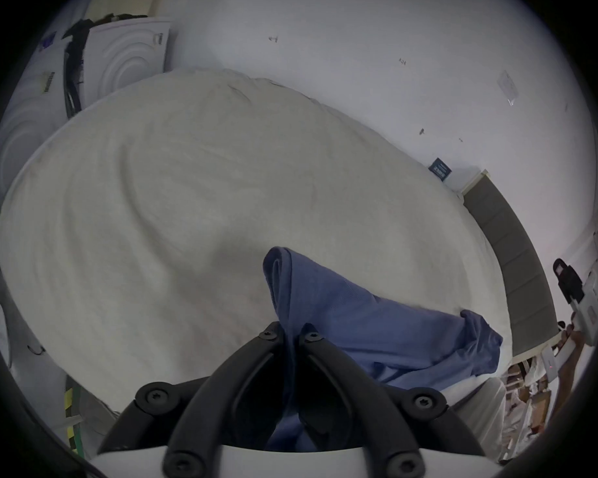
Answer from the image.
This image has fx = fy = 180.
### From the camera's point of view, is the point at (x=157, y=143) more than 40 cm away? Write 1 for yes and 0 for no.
0

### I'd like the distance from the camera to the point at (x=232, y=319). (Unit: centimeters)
About 15.8 cm from the camera.

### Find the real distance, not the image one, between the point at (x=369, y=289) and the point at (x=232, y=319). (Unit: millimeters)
Straight line: 183 mm.

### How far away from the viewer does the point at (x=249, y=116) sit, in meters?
That's 0.381 m.

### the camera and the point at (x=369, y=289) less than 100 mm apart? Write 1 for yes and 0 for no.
0

